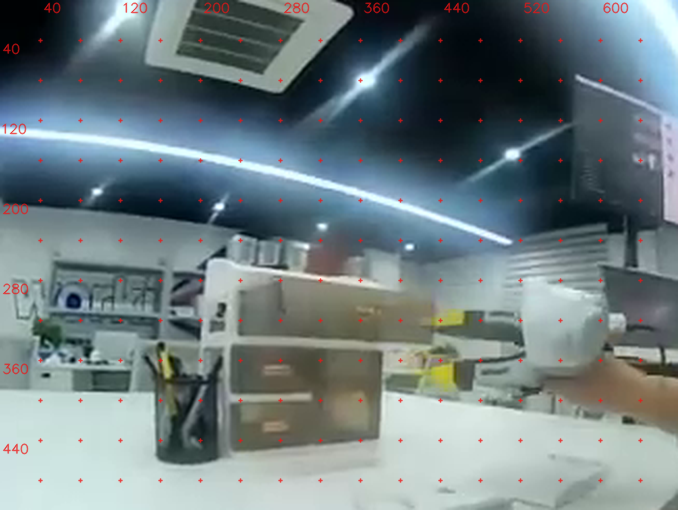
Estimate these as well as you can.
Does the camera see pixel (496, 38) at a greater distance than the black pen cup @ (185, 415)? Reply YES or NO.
YES
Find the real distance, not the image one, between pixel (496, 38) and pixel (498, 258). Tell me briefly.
The distance is about 3.64 m.
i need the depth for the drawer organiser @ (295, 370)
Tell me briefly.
The camera is 0.54 m from the drawer organiser @ (295, 370).
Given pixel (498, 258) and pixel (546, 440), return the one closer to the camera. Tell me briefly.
Pixel (546, 440) is closest.
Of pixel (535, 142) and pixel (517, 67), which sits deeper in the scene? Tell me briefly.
Pixel (535, 142) is deeper.
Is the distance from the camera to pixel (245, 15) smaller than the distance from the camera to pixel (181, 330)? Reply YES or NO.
YES
